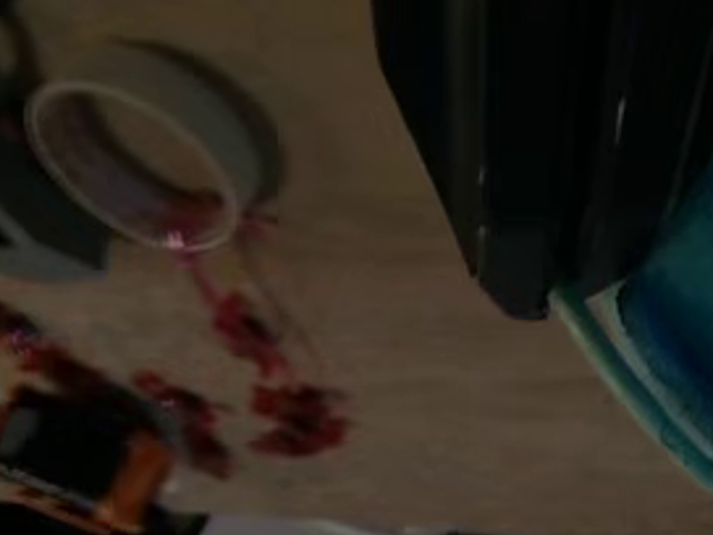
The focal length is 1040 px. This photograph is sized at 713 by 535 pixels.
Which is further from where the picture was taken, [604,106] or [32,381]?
[32,381]

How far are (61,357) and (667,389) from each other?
553 millimetres

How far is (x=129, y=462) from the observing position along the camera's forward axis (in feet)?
1.987

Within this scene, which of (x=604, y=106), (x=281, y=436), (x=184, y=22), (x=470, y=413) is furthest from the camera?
(x=281, y=436)

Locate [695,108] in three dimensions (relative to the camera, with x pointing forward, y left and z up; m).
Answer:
(0.077, -0.025, 0.011)

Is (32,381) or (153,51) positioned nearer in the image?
(153,51)

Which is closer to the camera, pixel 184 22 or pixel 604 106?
pixel 604 106

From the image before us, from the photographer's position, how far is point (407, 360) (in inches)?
18.62

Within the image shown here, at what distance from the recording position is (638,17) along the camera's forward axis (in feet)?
0.232

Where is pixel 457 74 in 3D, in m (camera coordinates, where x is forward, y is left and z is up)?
(0.076, -0.007, 0.013)

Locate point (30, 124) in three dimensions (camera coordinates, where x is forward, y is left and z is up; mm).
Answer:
(402, 115, 49)

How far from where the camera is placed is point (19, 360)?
635 millimetres

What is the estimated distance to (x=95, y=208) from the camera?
43.1 centimetres

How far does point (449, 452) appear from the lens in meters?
0.528

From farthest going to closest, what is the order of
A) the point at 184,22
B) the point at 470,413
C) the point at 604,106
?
the point at 470,413
the point at 184,22
the point at 604,106

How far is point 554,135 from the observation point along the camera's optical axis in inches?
3.13

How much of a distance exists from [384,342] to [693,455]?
36.0cm

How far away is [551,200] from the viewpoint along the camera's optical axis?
0.087m

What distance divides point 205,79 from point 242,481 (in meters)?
0.344

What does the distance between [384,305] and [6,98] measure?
0.535ft

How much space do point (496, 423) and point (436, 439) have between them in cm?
4.6

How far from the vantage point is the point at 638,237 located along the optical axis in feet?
0.301

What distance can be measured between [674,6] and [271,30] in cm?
28.9
